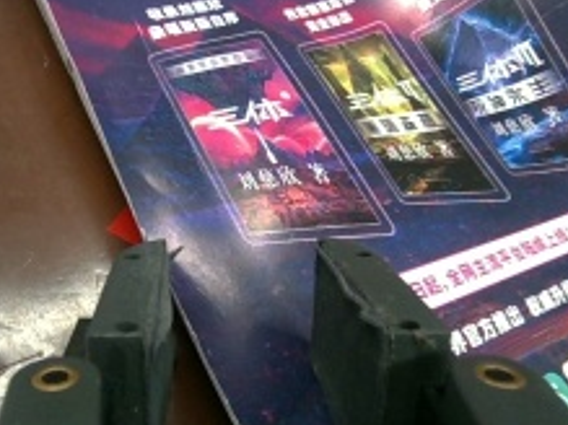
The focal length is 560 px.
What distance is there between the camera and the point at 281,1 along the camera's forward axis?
0.599 ft

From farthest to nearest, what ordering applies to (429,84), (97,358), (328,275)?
(429,84)
(328,275)
(97,358)

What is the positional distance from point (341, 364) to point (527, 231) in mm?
104

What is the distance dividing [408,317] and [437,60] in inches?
5.66

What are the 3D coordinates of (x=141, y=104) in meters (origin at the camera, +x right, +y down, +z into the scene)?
(-0.036, -0.027, 0.140)

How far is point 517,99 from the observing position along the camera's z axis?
202mm

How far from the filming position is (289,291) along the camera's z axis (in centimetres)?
12.4

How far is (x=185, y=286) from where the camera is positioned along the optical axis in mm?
119

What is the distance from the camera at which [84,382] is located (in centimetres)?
6.4

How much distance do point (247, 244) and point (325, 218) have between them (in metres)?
0.023

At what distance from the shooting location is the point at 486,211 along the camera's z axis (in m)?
0.168

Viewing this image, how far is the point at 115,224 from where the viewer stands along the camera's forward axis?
4.82 inches

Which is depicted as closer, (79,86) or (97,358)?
(97,358)

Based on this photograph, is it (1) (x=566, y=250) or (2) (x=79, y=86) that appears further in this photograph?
(1) (x=566, y=250)

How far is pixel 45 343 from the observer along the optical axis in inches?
3.88

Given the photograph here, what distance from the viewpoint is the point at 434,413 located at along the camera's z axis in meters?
0.072

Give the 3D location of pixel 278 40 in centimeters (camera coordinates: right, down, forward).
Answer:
(-0.2, -5.1, 17.3)

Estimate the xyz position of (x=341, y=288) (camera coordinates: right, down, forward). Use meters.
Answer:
(0.008, 0.011, 0.085)

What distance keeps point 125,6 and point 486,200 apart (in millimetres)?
115

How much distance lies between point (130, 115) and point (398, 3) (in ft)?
0.363

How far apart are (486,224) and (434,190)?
17mm

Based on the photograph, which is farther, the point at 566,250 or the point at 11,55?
the point at 566,250

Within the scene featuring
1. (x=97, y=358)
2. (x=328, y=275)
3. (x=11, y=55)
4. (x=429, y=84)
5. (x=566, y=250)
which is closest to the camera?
(x=97, y=358)
